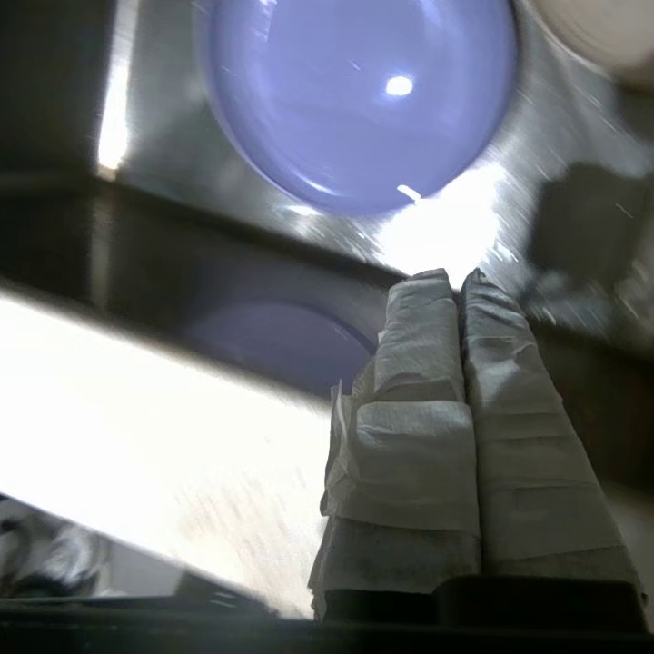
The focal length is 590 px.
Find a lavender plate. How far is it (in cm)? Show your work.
Location: (362, 96)
Opposite edges: (215, 108), (506, 108)
Apparent span = 506 - 215 = 291 px
Physical span ≈ 18.8 cm
Distance from the camera = focal length × physical span / apparent span = 590 × 18.8 / 291 = 38.1 cm
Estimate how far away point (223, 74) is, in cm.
37.6
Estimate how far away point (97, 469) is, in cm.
26.0
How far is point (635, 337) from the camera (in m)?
0.409
